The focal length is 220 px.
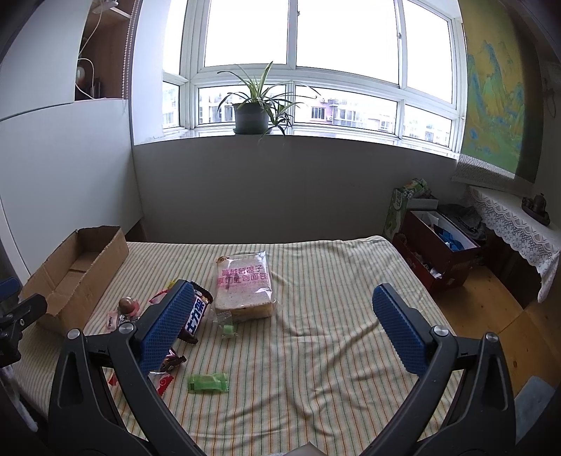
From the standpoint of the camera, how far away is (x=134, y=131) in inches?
25.98

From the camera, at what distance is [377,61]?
117.1 centimetres

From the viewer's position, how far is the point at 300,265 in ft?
1.253

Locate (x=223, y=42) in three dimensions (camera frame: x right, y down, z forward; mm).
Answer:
(-398, -1204, 1060)

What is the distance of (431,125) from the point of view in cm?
138.5

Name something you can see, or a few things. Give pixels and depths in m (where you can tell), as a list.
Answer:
- green candy (208, 382): 0.180 m
- empty cardboard box (75, 261)
- red storage box (435, 253): 0.594 m
- lace-covered shelf (519, 225)
- bagged bread loaf (244, 284): 0.289 m
- potted plant (251, 116): 0.689 m

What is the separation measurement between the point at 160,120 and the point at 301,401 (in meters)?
1.142

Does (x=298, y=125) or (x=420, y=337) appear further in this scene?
(x=298, y=125)

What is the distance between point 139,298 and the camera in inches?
11.01

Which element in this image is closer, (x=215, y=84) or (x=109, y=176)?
(x=109, y=176)

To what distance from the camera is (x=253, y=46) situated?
3.605 ft

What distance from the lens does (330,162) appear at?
77.4 centimetres

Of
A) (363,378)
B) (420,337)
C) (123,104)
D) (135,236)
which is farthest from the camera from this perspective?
(135,236)

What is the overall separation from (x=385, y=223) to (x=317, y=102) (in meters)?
0.937

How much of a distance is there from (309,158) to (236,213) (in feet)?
1.150

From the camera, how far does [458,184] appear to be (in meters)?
0.838

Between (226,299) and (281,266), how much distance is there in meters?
0.133

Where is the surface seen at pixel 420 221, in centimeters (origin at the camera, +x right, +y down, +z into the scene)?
(49.9, 0.3, 67.5)
